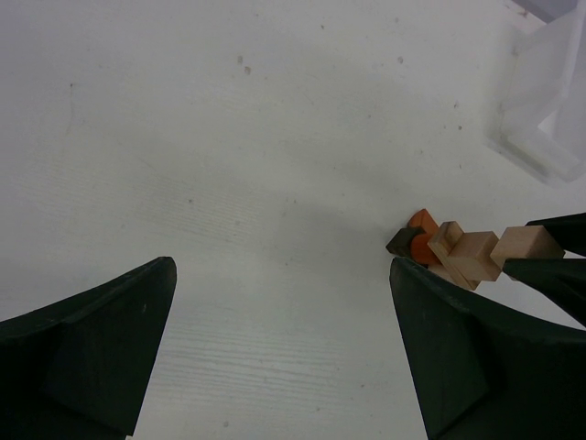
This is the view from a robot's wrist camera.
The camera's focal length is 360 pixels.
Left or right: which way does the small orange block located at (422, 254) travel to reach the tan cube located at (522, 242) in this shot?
right

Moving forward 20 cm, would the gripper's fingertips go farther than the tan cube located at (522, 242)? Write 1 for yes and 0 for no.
1

